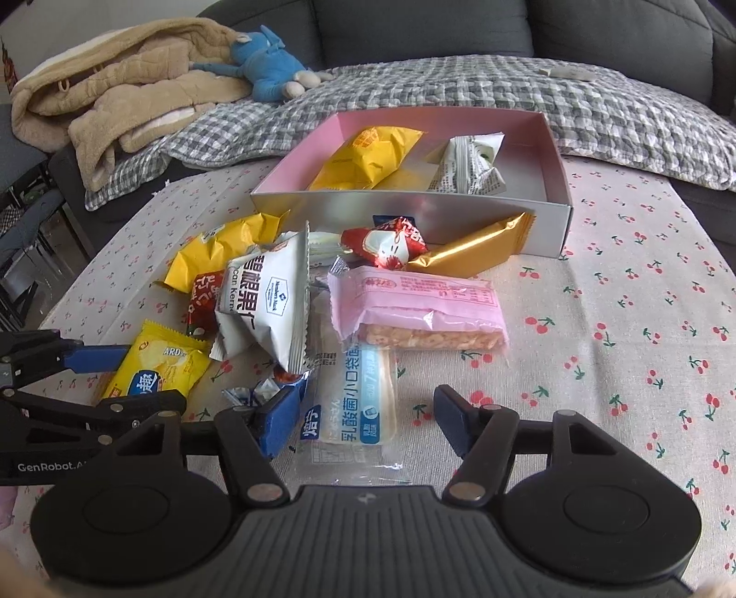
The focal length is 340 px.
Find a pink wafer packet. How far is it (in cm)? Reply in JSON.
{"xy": [392, 308], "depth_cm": 15.0}
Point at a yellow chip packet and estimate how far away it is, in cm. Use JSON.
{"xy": [162, 360], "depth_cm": 19.1}
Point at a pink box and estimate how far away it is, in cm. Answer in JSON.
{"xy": [530, 164], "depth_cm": 29.7}
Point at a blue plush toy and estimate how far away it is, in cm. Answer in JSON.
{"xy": [277, 75], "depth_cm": 62.9}
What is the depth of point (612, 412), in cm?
13.5
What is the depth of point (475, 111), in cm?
31.8
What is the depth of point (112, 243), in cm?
41.2
